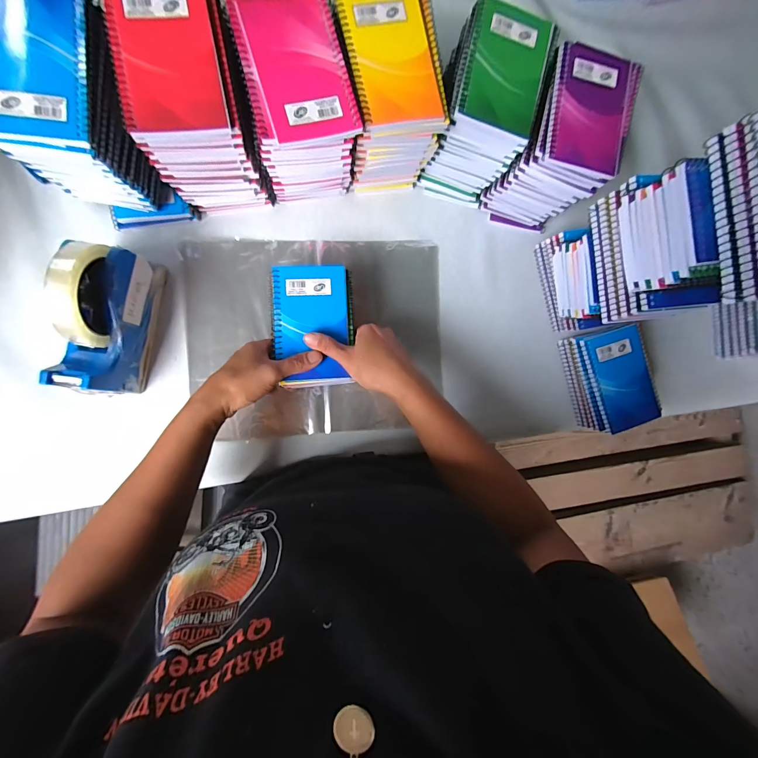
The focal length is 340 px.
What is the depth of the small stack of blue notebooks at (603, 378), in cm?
47.8
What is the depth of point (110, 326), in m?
0.329
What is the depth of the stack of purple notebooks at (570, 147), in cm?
42.4
